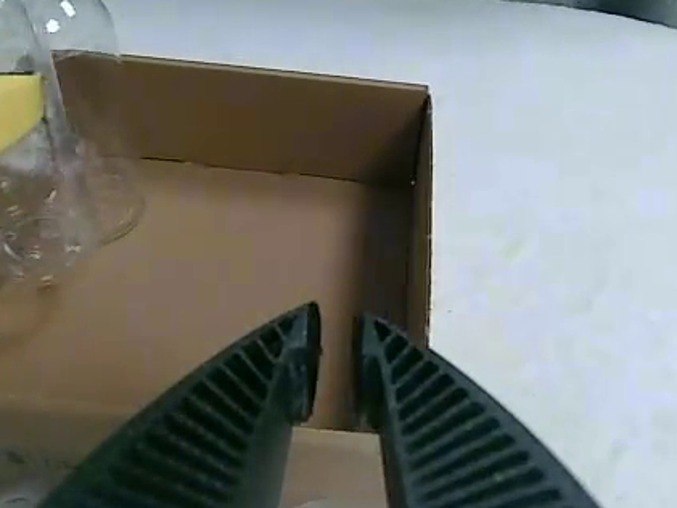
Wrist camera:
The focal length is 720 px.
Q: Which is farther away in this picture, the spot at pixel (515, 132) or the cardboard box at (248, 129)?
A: The spot at pixel (515, 132)
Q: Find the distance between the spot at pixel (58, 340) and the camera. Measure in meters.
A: ~0.267 meters
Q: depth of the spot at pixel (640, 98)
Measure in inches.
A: ~15.1 inches
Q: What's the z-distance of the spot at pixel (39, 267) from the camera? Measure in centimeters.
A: ~26.1 centimeters
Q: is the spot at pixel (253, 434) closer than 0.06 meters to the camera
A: Nope
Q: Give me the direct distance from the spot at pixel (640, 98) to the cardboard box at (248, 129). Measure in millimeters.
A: ~218 millimeters
